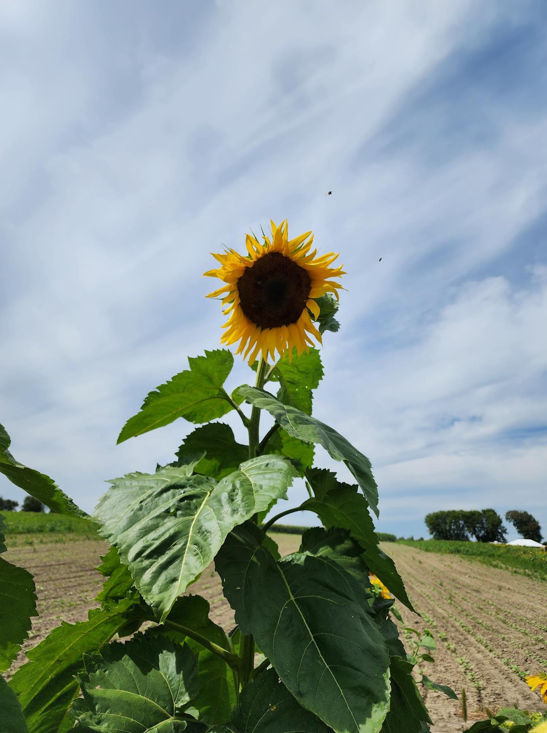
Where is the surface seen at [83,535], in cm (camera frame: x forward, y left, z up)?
(2459, 893, -796)

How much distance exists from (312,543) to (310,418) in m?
0.33

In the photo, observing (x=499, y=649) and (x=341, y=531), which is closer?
(x=341, y=531)

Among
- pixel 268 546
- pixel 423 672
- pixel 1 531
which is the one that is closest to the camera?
pixel 1 531

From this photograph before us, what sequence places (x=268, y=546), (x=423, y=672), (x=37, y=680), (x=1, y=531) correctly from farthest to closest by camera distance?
1. (x=423, y=672)
2. (x=268, y=546)
3. (x=37, y=680)
4. (x=1, y=531)

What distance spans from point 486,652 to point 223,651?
1039cm

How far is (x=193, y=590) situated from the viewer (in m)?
14.3

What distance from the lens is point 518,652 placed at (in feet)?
31.9

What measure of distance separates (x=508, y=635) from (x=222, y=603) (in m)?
6.82

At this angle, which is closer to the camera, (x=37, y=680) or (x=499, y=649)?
(x=37, y=680)

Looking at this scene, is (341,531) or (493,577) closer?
(341,531)

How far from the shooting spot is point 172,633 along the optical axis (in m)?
1.45

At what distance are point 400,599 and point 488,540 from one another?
274 feet

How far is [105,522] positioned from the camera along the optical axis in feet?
3.74

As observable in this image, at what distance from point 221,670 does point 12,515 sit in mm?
35487

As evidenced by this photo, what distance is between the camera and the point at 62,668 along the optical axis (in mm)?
1327

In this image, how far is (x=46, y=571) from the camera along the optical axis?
14.2 meters

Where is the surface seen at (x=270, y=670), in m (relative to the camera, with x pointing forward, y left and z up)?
(1.09, 0.01, -0.64)

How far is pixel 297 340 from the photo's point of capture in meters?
1.86

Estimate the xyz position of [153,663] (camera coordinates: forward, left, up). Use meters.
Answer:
(1.18, 0.27, -0.67)

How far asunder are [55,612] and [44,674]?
10048 millimetres

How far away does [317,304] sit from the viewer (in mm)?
1798

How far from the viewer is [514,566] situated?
86.3 feet
